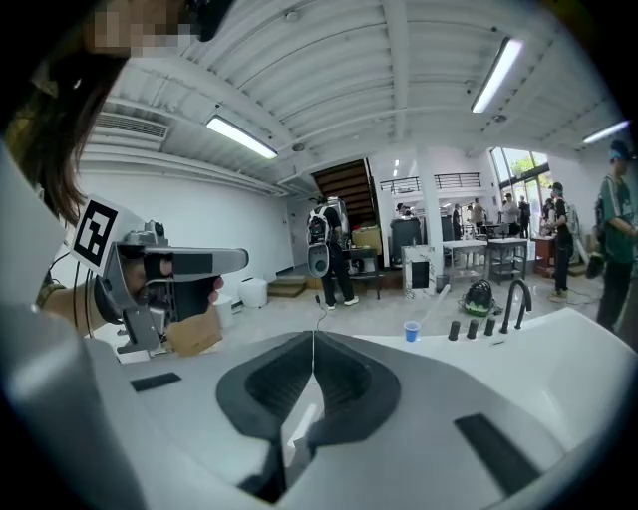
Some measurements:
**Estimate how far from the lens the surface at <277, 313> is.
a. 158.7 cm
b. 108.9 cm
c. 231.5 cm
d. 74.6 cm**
c.

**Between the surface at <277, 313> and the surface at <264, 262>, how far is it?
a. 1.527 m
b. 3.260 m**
a.

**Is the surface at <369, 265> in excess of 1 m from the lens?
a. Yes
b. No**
a.

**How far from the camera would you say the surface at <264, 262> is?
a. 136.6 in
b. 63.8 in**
a.

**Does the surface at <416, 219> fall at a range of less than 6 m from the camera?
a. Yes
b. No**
a.

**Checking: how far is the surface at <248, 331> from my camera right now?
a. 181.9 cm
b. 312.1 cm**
a.

